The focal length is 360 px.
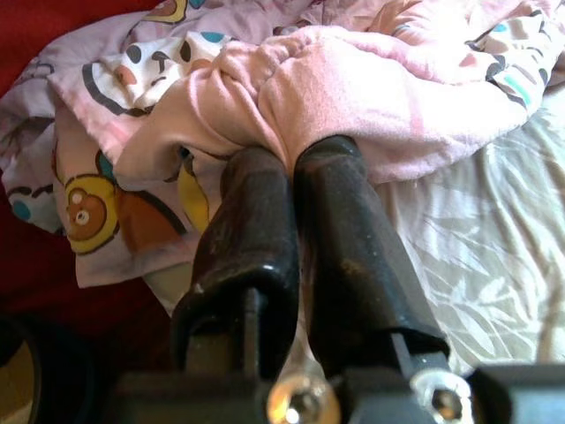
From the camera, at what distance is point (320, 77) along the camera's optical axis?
3.55 inches

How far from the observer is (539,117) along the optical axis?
430mm

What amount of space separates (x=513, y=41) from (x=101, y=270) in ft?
1.545

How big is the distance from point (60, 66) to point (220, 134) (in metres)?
0.419

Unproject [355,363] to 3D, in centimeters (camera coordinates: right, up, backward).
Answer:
(1.6, -3.4, -7.6)

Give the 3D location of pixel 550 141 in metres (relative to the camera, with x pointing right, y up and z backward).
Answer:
(0.318, 0.076, -0.411)

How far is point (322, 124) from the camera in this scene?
0.082m

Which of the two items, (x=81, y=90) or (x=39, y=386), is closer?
(x=81, y=90)

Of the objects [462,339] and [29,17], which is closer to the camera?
[462,339]

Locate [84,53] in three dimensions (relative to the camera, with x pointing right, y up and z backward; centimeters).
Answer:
(-23.4, 18.3, -42.1)

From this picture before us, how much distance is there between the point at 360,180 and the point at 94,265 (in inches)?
13.89

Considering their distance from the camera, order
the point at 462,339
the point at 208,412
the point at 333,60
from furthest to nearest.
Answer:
the point at 462,339, the point at 333,60, the point at 208,412

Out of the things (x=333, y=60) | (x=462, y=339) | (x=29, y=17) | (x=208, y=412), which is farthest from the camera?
(x=29, y=17)

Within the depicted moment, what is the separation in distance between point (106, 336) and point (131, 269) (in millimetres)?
502

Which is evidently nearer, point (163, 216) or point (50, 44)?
point (163, 216)

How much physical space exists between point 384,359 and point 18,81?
505mm

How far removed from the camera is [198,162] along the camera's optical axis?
10.1 cm

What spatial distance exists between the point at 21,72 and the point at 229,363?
0.512 m

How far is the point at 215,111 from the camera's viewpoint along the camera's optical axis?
9.2 centimetres

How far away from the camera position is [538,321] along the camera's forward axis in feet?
1.037

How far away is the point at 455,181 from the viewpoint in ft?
1.295

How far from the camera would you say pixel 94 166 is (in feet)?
1.124

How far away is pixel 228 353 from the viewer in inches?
2.65
